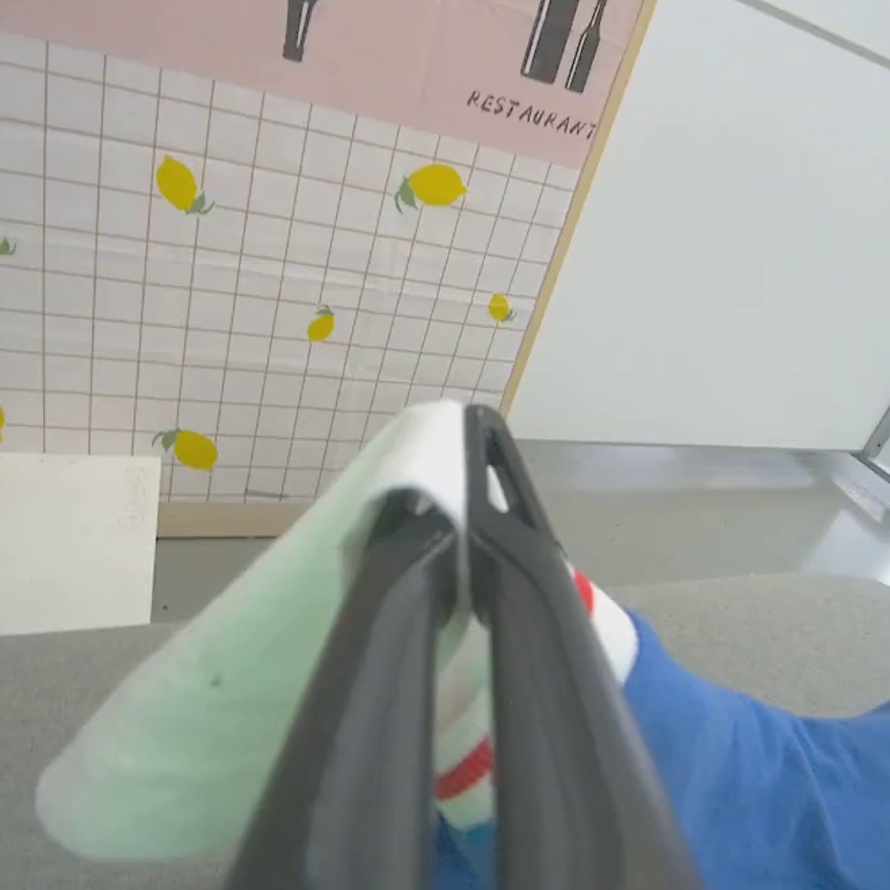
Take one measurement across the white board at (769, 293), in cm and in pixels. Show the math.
Real size ≈ 78.0 cm
Opposite edges: (714, 443), (858, 57)
Apparent size = √((858 - 714)² + (443 - 57)²) = 412 px
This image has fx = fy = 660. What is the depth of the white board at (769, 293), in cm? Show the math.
Distance from the camera = focal length × real size / apparent size = 660 × 78.0 / 412 = 125.0 cm
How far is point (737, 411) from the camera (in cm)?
143.5
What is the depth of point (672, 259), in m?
1.17
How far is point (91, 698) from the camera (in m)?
0.34
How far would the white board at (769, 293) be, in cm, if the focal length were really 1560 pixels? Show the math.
Distance from the camera = focal length × real size / apparent size = 1560 × 78.0 / 412 = 295.3 cm
